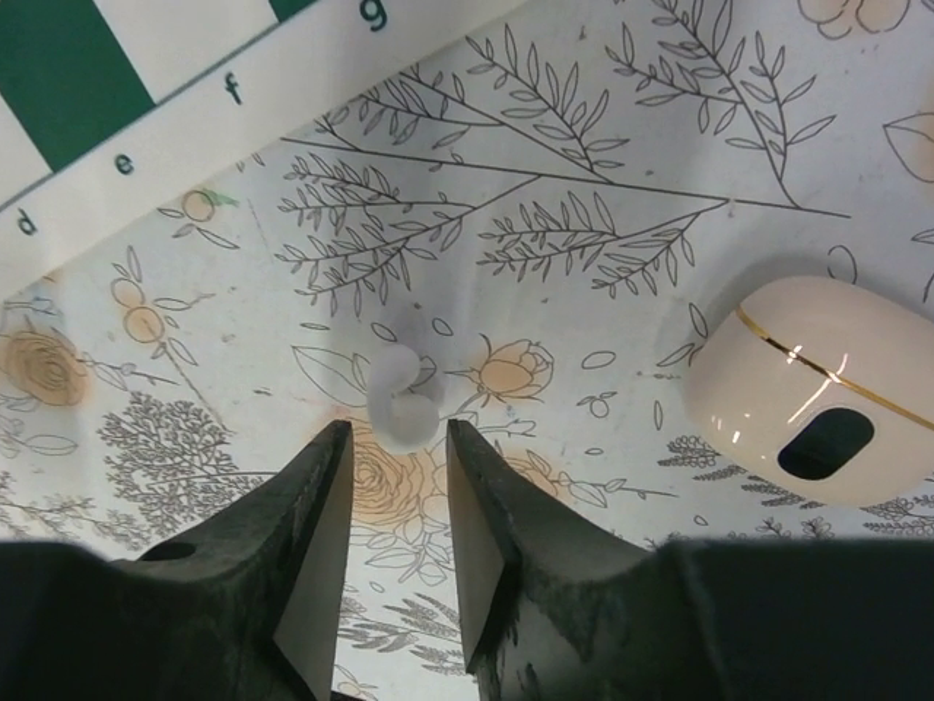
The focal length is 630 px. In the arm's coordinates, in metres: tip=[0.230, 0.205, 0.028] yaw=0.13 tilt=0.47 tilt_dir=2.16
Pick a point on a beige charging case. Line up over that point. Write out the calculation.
Beige charging case: pixel (839, 395)
Where the gripper would land: (418, 386)
Offset right in the picture ≈ 0.089 m
Offset up in the picture ≈ 0.021 m
Picture right, in the arm's axes = (cos(yaw), sin(yaw)) = (cos(0.13), sin(0.13)) = (0.992, 0.130)
Picture up, in the arm's axes = (-sin(yaw), cos(yaw)) = (-0.130, 0.992)
Move = offset right × picture right + offset up × picture up = 0.089 × (0.992, 0.130) + 0.021 × (-0.130, 0.992) = (0.086, 0.032) m
New position = tip + move = (0.230, 0.205) + (0.086, 0.032) = (0.316, 0.237) m
Length of the move = √(0.086² + 0.032²) = 0.092 m
Lined up before the move (within 0.02 m)? 0.092 ≥ 0.02, so no
